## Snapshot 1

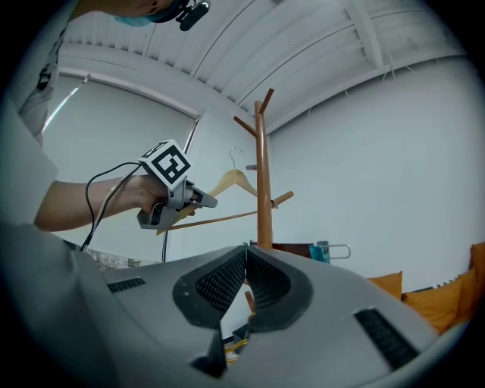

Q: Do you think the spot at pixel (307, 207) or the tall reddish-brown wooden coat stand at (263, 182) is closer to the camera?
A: tall reddish-brown wooden coat stand at (263, 182)
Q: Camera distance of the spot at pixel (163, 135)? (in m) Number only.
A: 1.023
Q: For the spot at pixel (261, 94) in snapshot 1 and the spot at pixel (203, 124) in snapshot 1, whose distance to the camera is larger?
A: spot at pixel (261, 94) in snapshot 1
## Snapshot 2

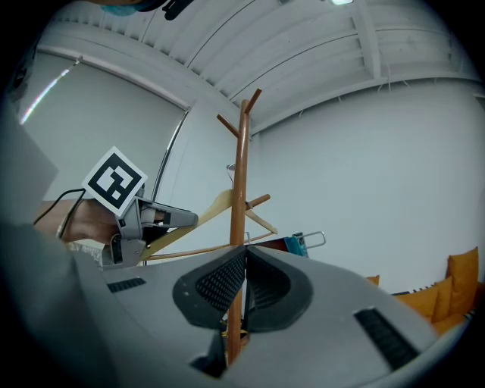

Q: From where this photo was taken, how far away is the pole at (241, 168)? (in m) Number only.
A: 0.288
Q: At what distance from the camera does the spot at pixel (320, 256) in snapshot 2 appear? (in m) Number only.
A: 0.834
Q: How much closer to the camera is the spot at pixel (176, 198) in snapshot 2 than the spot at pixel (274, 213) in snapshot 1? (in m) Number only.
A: 0.583
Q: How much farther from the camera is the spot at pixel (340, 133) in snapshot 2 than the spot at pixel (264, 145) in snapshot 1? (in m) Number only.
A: 0.631
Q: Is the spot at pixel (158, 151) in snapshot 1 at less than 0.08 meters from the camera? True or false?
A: False
